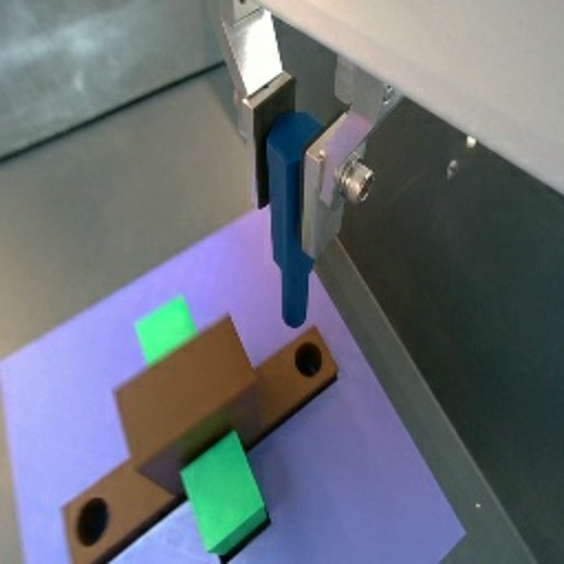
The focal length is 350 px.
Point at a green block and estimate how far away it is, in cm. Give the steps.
Location: (228, 503)
Endpoints: (192, 507), (254, 483)
Apparent span = √((254 - 192)² + (507 - 483)²) = 66 px
Physical span ≈ 3.0 cm
Depth = focal length · physical span / apparent span = 350 · 3.0 / 66 = 15.9 cm
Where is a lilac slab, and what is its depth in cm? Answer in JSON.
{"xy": [344, 481], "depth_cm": 21.5}
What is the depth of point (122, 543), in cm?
19.6
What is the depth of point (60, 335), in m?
0.252
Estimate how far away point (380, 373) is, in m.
0.298
